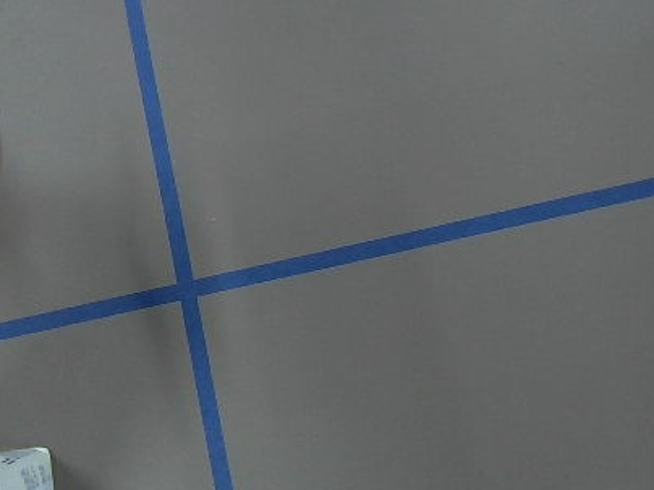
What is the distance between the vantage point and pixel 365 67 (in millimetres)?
440

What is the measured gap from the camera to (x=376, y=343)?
427mm

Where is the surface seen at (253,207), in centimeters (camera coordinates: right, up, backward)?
(-4.3, 2.2, -44.0)

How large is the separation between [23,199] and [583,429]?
13.77 inches

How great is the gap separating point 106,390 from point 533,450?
0.244 m

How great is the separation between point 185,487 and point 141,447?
0.034 metres

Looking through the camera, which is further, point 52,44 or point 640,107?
point 52,44

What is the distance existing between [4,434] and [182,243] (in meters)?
0.153

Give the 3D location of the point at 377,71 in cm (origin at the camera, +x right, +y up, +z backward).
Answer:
(3.0, 10.2, -43.9)

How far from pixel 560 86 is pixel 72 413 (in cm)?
33.9

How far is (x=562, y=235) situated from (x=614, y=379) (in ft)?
0.273

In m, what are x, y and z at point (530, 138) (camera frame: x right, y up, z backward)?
(0.116, 0.061, -0.428)

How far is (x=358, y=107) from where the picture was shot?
1.440 ft

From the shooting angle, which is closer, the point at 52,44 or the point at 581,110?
the point at 581,110

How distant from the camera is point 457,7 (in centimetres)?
43.8

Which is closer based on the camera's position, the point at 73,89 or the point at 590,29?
the point at 590,29

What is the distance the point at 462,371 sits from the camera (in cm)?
42.1

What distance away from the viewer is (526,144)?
427mm

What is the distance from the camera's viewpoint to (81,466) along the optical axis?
438mm

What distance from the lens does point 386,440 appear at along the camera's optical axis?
42.2cm

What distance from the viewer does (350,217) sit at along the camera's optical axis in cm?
43.4
